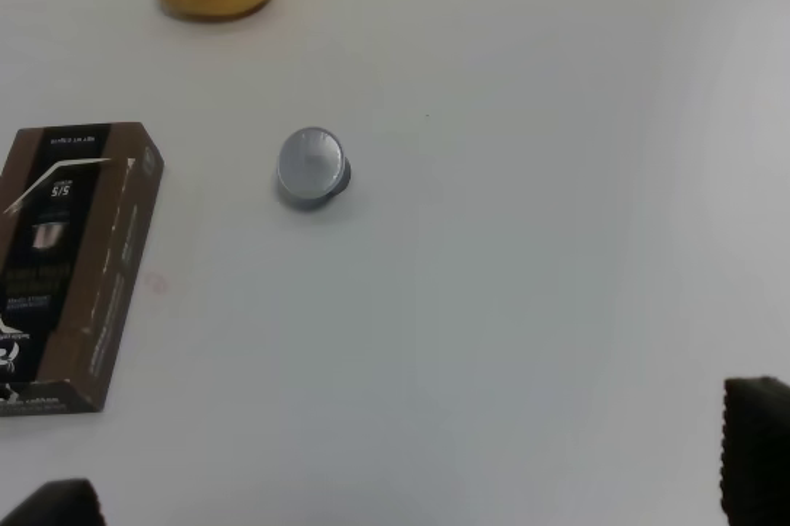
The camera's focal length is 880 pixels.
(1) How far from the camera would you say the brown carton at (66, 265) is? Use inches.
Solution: 15.4 in
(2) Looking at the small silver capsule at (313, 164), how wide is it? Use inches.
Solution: 1.4 in
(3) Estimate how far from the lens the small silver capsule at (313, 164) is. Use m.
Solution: 0.423 m
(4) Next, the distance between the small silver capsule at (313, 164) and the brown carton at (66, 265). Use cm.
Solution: 11.7 cm
